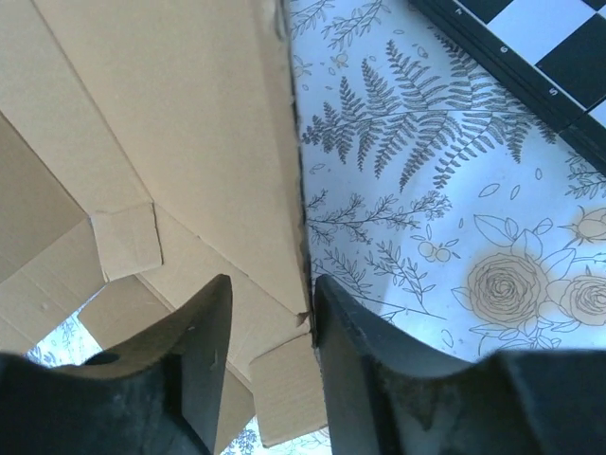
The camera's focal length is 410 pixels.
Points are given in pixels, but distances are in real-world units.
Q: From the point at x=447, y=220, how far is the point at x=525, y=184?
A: 46 millimeters
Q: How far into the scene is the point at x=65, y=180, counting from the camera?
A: 287 millimeters
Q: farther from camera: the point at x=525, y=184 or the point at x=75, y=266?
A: The point at x=75, y=266
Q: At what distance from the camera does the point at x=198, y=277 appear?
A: 312 millimeters
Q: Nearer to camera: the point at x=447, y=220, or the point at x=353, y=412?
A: The point at x=353, y=412
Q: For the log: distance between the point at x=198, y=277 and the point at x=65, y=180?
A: 120 millimeters
